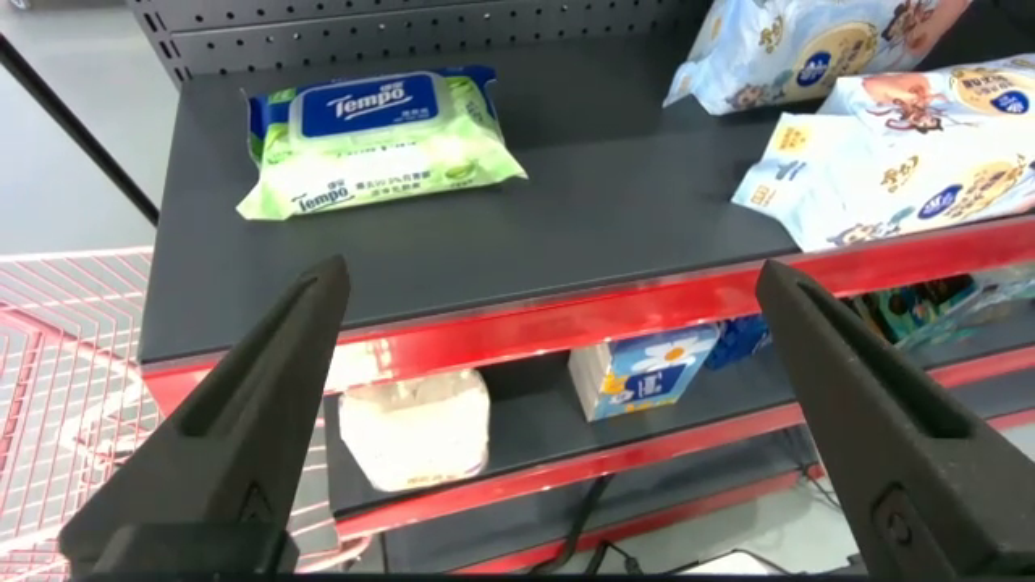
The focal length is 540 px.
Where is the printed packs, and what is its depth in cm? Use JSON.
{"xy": [882, 154], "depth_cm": 32.3}
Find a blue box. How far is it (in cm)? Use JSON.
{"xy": [649, 364], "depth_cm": 63.0}
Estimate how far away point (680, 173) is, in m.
0.44
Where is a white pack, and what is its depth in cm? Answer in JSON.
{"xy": [411, 429], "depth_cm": 58.2}
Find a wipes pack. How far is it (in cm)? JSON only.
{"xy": [375, 138], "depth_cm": 37.0}
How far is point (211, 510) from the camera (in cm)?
6.8
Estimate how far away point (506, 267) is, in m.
0.38
